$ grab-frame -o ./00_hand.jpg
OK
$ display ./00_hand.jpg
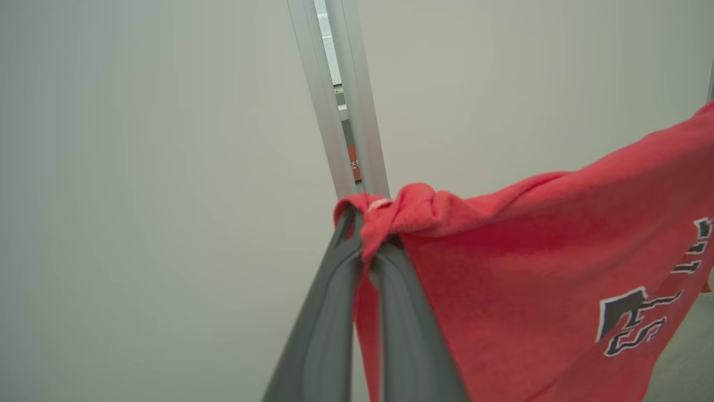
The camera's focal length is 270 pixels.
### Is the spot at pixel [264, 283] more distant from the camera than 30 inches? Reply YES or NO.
NO.

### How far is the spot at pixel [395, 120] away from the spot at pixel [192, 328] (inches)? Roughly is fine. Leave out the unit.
16

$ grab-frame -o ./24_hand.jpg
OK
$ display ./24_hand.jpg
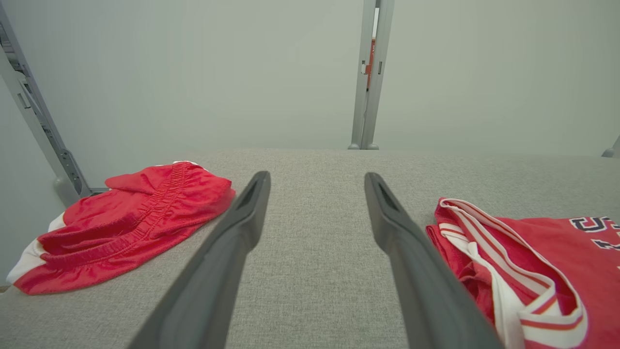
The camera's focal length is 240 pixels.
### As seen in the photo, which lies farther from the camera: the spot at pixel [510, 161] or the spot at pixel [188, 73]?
spot at pixel [188, 73]

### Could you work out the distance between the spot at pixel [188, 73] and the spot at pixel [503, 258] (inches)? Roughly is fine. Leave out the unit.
31

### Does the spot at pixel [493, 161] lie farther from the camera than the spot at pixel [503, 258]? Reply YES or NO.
YES.

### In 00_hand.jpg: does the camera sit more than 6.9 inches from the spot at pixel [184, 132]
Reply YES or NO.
YES.

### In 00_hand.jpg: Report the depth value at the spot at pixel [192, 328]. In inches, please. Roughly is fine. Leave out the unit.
15

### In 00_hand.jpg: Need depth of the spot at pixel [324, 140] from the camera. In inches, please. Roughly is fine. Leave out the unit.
14

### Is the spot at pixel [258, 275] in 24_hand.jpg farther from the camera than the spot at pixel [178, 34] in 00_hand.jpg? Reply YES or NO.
NO.

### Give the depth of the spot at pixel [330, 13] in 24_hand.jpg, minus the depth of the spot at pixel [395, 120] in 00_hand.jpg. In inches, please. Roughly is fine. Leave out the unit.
9

